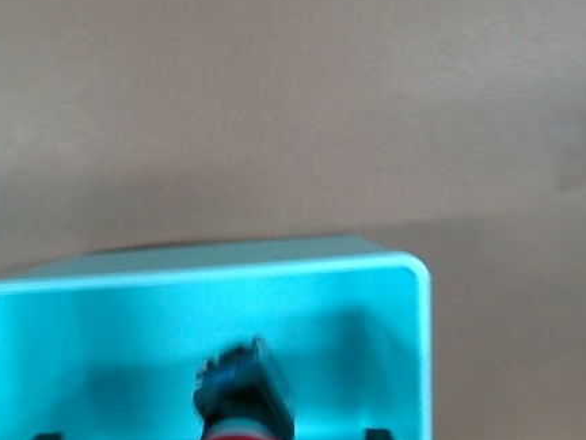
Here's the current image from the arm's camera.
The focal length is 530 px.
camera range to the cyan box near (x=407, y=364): 177 mm
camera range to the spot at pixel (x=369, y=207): 225 mm
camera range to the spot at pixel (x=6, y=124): 212 mm
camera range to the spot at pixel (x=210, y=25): 210 mm
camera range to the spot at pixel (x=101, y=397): 230 mm
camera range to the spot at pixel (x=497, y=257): 231 mm
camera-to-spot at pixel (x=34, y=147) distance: 214 mm
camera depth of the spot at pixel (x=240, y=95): 215 mm
